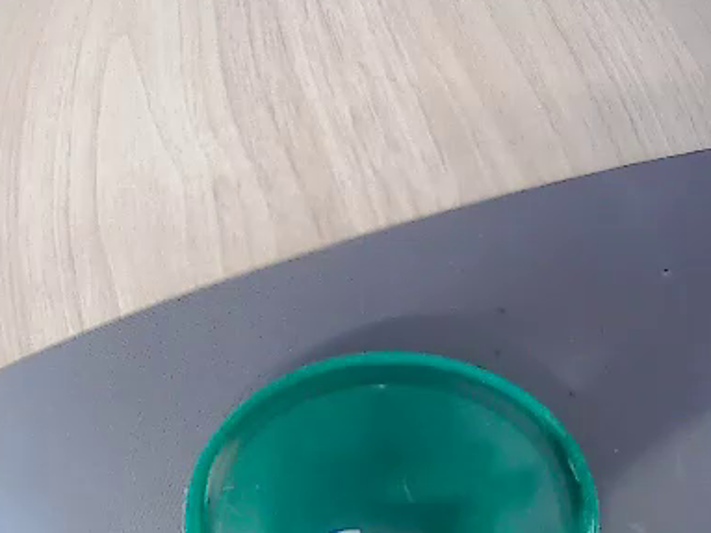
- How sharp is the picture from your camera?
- Slightly soft and grainy
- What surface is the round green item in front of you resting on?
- A dark grey surface with a curved edge
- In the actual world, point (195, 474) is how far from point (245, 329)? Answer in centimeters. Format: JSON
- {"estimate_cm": 3.1}
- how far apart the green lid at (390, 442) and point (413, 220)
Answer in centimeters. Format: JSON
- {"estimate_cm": 4.2}
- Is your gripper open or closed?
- I can't tell, because no part of the gripper is visible in this view.
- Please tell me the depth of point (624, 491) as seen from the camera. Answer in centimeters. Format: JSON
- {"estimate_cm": 9.1}
